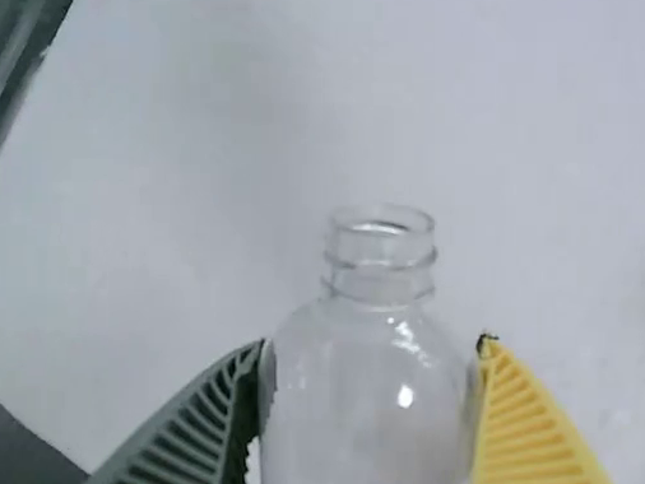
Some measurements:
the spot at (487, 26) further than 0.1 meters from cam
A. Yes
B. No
A
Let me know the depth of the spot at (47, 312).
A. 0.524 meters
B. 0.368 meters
B
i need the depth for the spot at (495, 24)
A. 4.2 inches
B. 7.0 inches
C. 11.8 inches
C
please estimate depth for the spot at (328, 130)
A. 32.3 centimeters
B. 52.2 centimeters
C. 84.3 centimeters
A
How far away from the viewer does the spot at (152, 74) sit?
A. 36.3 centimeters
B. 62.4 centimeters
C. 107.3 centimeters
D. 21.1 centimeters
A
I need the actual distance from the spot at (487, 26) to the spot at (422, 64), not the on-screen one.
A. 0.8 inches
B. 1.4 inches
B
